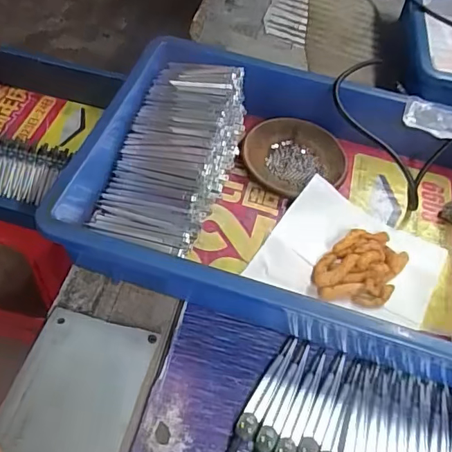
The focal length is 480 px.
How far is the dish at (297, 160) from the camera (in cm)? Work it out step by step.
Edges: (241, 158), (346, 158)
True size ≈ 11.8 cm
Size in pixels = 346 - 241 = 105 px
Distance = focal length × true size / size in pixels = 480 × 11.8 / 105 = 53.9 cm
